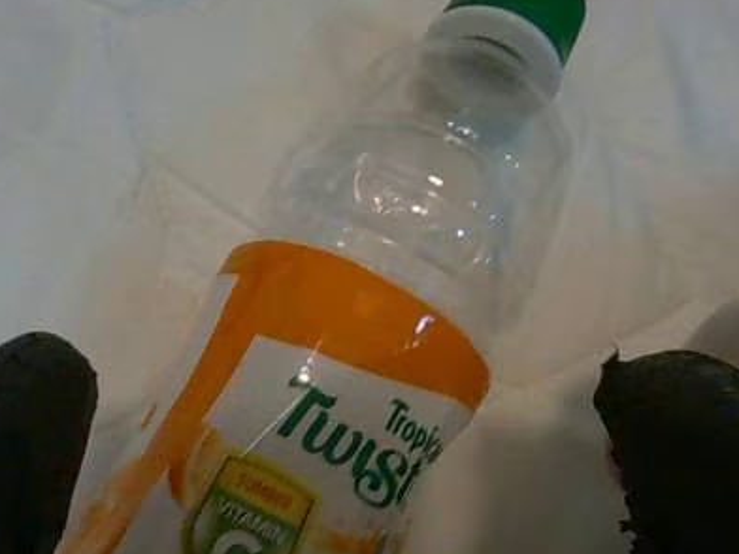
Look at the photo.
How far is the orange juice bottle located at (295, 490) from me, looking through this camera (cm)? 11.6 cm
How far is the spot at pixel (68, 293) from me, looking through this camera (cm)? 16.3 cm
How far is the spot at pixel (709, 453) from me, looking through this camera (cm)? 8.1 cm
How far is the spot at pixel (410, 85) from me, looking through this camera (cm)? 15.9 cm
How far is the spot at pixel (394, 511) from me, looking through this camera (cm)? 12.4 cm
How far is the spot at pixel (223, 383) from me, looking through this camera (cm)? 12.3 cm
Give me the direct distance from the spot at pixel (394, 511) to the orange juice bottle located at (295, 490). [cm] 1.8 cm
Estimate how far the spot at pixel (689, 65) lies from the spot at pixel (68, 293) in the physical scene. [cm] 17.7 cm
